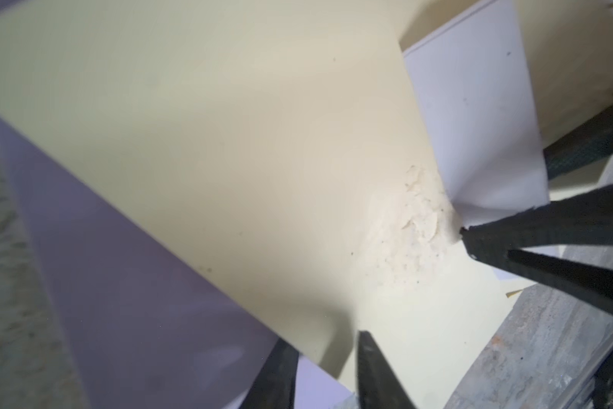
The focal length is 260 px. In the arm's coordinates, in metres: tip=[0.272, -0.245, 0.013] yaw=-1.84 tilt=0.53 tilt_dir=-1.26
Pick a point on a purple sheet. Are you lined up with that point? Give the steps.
Purple sheet: pixel (131, 288)
Spot straight below the gripper: (321, 336)
Error right in the image ≈ -0.055 m
Error up in the image ≈ 0.031 m
Image right, in the arm's axes = (cos(yaw), sin(yaw)) = (cos(-1.84), sin(-1.84)) = (-0.266, -0.964)
Image up, in the arm's axes = (-sin(yaw), cos(yaw)) = (0.964, -0.266)
Move = error right × image right + error up × image up = -0.055 × (-0.266, -0.964) + 0.031 × (0.964, -0.266) = (0.045, 0.045) m
Target = tip + move = (0.272, -0.245) + (0.045, 0.045) = (0.317, -0.200) m
Length of the move = √(0.045² + 0.045²) = 0.064 m
Lined up (within 0.02 m)? 0.064 ≥ 0.02, so no
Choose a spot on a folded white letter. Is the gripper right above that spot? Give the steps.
Folded white letter: pixel (478, 109)
Spot straight below the gripper: (321, 336)
Error right in the image ≈ 0.063 m
Error up in the image ≈ 0.080 m
Image right, in the arm's axes = (cos(yaw), sin(yaw)) = (cos(-1.84), sin(-1.84)) = (-0.266, -0.964)
Image up, in the arm's axes = (-sin(yaw), cos(yaw)) = (0.964, -0.266)
Move = error right × image right + error up × image up = 0.063 × (-0.266, -0.964) + 0.080 × (0.964, -0.266) = (0.060, -0.082) m
Target = tip + move = (0.272, -0.245) + (0.060, -0.082) = (0.332, -0.327) m
Length of the move = √(0.060² + (-0.082)²) = 0.102 m
Lined up (within 0.02 m)? 0.102 ≥ 0.02, so no
